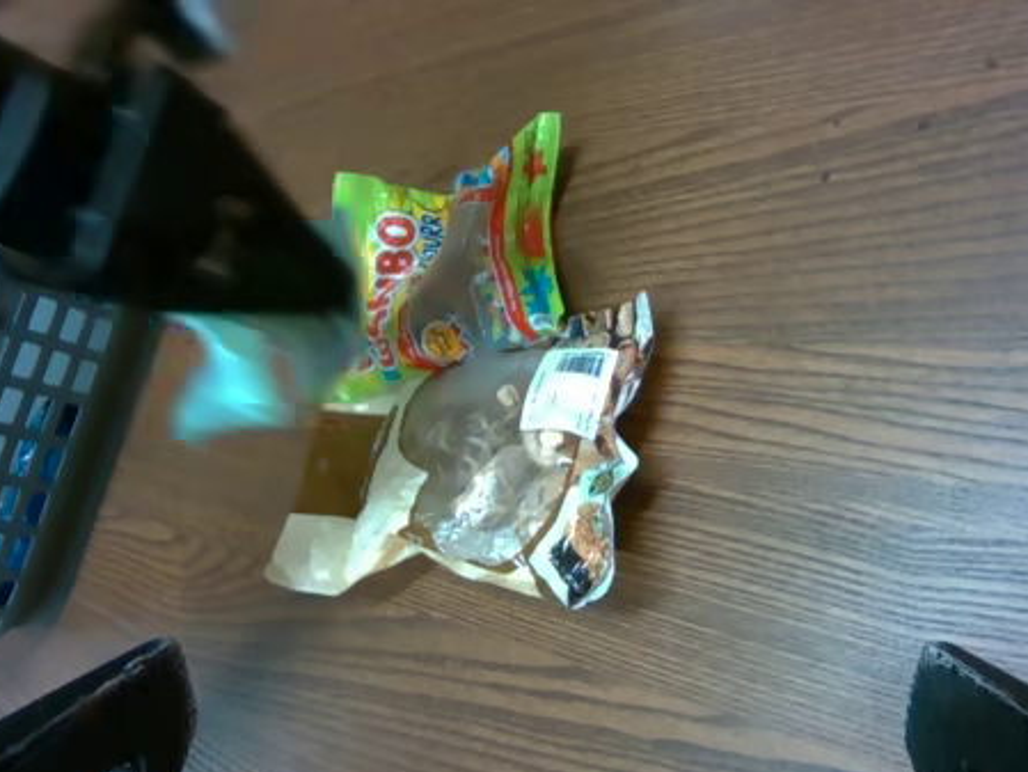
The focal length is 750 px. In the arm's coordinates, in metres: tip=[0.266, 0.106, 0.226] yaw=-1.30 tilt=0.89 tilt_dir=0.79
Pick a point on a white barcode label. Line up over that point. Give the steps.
White barcode label: pixel (564, 404)
Spot straight below the gripper: (862, 661)
Gap right in the picture ≈ -0.115 m
Gap up in the picture ≈ 0.114 m
Picture right, in the arm's axes = (cos(yaw), sin(yaw)) = (cos(-1.30), sin(-1.30)) = (0.267, -0.964)
Picture up, in the arm's axes = (-sin(yaw), cos(yaw)) = (0.964, 0.267)
Move = gap right * picture right + gap up * picture up = -0.115 * (0.267, -0.964) + 0.114 * (0.964, 0.267) = (0.079, 0.141) m
Target = tip + move = (0.266, 0.106) + (0.079, 0.141) = (0.345, 0.247) m
Distance to move = sqrt(0.079^2 + 0.141^2) = 0.162 m
Lined up to begin with (within 0.02 m)? 0.162 >= 0.02, so no
